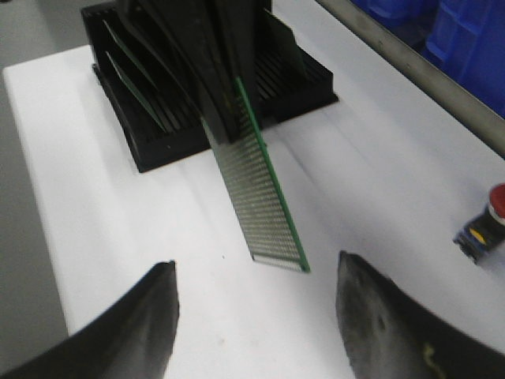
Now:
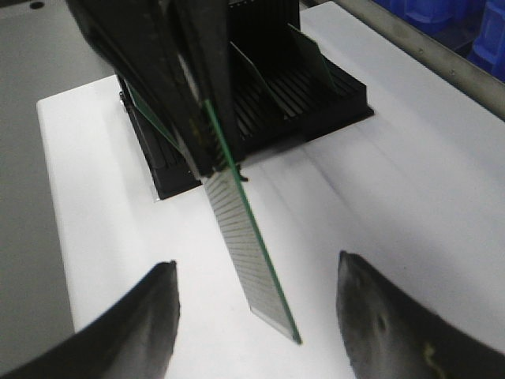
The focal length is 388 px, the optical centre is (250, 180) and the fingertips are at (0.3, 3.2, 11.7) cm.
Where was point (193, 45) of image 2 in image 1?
[227, 31]
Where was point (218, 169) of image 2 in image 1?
[241, 136]
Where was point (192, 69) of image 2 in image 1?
[225, 51]
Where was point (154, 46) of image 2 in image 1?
[197, 29]
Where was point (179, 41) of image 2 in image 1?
[215, 27]
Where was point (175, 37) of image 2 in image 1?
[212, 23]
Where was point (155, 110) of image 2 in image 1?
[182, 84]
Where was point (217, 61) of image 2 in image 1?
[244, 45]
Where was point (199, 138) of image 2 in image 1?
[229, 108]
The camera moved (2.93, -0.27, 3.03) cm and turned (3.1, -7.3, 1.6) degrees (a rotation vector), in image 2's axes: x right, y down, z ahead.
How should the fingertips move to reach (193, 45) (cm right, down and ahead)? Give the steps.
In image 1: (227, 31)
Lens distortion: small
Corrected for the turn = (227, 31) rotated by (-3.1, 7.3, -1.6) degrees = (273, 55)
Shift in x = 273 - 193 = 80 px
Pixels from centre = 273 - 250 = 23 px
Depth = (focal length * move right - pixels from centre * move ahead) / shift = (388 * 2.93 - 23 * 3.03) / 80 = (1136.84 - 69.69) / 80 = 1067.15 / 80 = 13.3 cm
Right of the camera = (x - centre x) * depth / focal length = (193 - 250) * 13.3 / 388 = -2.0 cm
Down from the camera = (y - centre y) * depth / focal length = (45 - 180) * 13.3 / 388 = -4.6 cm
Offset = (right, down, depth) - fingertips = (-2.0, -4.6, 13.3) - (0.3, 3.2, 11.7) = (-2.3, -7.8, 1.6) cm
Between the fingers? no
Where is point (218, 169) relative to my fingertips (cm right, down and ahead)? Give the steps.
In image 1: (241, 136)
Lens distortion: small
Corrected for the turn = (241, 136) rotated by (-3.1, 7.3, -1.6) degrees = (290, 157)
Shift in x = 290 - 218 = 72 px
Pixels from centre = 290 - 250 = 40 px
Depth = (focal length * move right - pixels from centre * move ahead) / shift = (388 * 2.93 - 40 * 3.03) / 72 = (1136.84 - 121.2) / 72 = 1015.64 / 72 = 14.1 cm
Right of the camera = (x - centre x) * depth / focal length = (218 - 250) * 14.1 / 388 = -1.2 cm
Down from the camera = (y - centre y) * depth / focal length = (169 - 180) * 14.1 / 388 = -0.4 cm
Offset = (right, down, depth) - fingertips = (-1.2, -0.4, 14.1) - (0.3, 3.2, 11.7) = (-1.5, -3.6, 2.4) cm
Between the fingers? no
